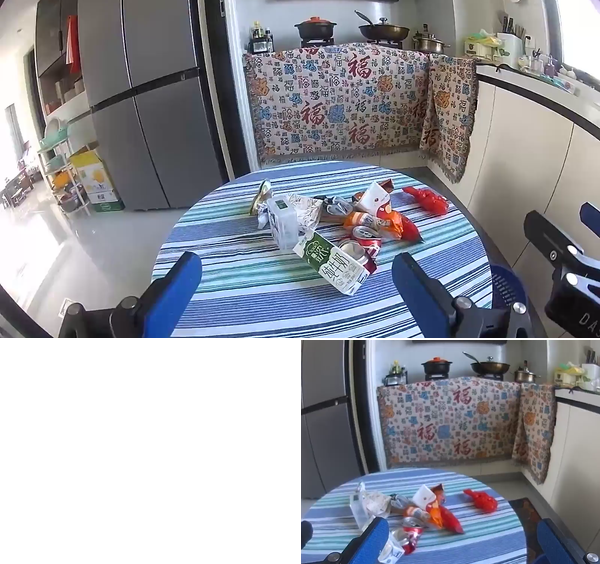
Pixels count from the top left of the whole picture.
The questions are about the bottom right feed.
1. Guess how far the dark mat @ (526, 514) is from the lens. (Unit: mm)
1117
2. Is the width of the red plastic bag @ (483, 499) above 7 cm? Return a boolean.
False
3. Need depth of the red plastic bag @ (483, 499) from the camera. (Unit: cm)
48.5
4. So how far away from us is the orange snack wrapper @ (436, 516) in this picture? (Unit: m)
0.393
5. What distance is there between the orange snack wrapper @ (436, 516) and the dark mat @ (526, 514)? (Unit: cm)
89.9
